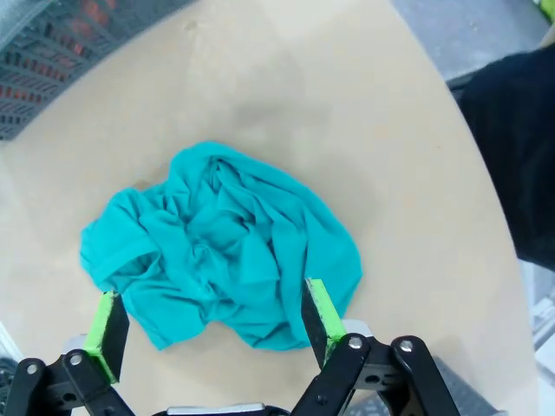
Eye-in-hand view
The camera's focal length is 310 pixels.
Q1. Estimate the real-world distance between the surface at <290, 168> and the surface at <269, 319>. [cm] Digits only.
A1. 13.1

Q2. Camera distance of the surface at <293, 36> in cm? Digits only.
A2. 24.9

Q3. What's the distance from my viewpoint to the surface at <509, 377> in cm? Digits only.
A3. 31.2

